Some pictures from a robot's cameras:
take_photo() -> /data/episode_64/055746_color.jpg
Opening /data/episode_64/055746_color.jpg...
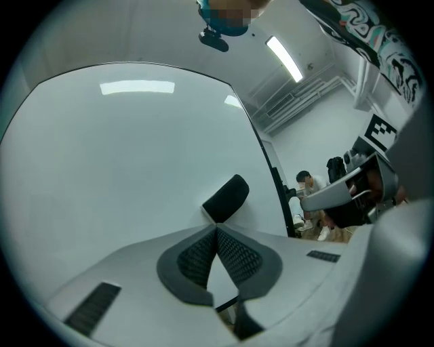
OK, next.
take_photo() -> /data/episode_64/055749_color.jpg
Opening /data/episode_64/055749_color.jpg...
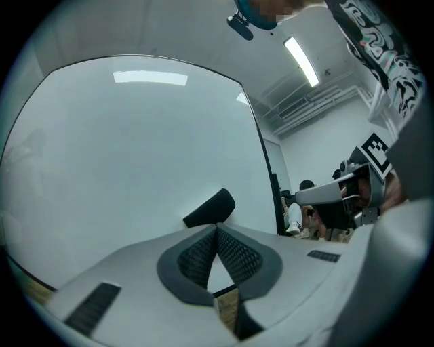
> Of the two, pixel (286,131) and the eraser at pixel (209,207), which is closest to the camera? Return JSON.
{"result": "eraser at pixel (209,207)"}
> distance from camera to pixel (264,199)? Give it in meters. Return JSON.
{"result_m": 0.3}
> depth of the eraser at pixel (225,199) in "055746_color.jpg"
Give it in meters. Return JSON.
{"result_m": 0.2}
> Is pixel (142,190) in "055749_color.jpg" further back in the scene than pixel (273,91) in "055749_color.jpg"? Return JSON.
{"result": false}
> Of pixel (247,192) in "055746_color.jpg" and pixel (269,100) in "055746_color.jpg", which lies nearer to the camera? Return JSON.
{"result": "pixel (247,192) in \"055746_color.jpg\""}
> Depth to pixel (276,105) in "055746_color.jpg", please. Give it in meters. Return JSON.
{"result_m": 2.6}
